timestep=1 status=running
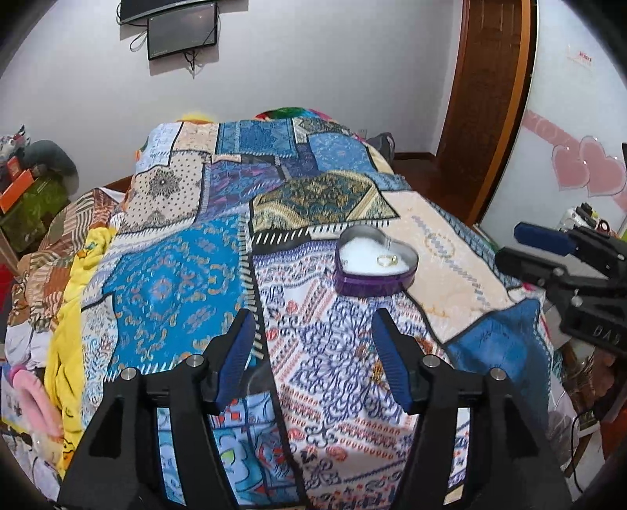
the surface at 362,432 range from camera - 0.15 meters
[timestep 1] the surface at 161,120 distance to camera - 1.06 meters
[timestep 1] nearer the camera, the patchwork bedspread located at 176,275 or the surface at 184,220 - the patchwork bedspread located at 176,275
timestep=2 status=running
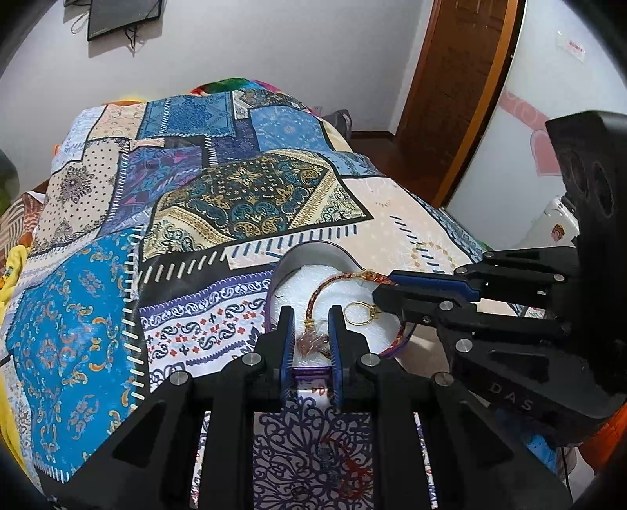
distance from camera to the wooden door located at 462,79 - 1.12 meters
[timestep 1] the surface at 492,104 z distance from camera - 1.17 meters
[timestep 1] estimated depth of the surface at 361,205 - 0.39 meters
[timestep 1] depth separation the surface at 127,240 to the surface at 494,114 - 0.77 meters
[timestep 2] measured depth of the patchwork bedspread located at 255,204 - 0.24 meters
